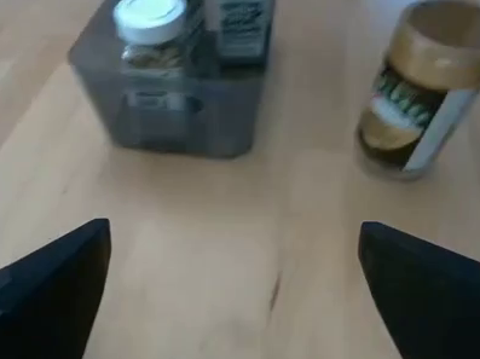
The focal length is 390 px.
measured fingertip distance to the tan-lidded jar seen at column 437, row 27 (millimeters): 211
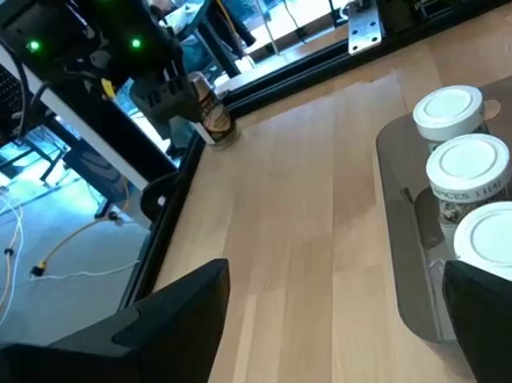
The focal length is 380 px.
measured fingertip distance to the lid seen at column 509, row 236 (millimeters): 113
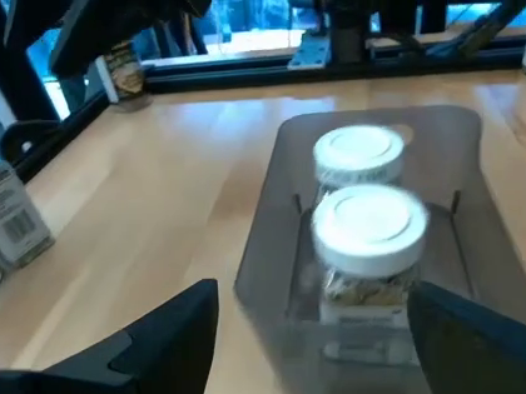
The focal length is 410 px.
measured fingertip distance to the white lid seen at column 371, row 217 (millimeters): 67
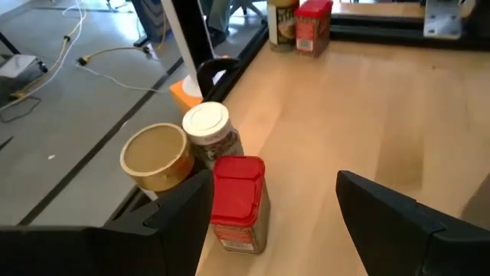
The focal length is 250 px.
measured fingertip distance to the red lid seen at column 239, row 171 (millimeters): 110
